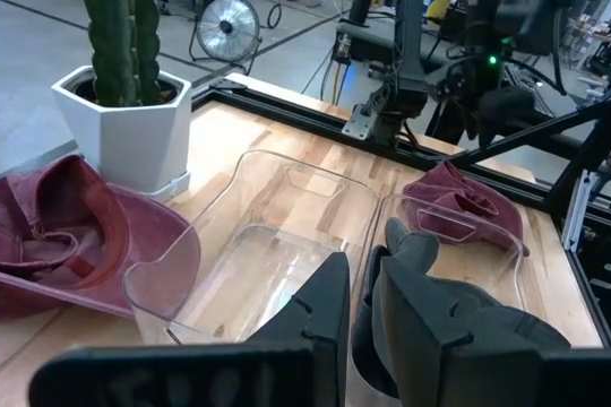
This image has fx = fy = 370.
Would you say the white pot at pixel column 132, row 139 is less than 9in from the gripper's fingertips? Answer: No.
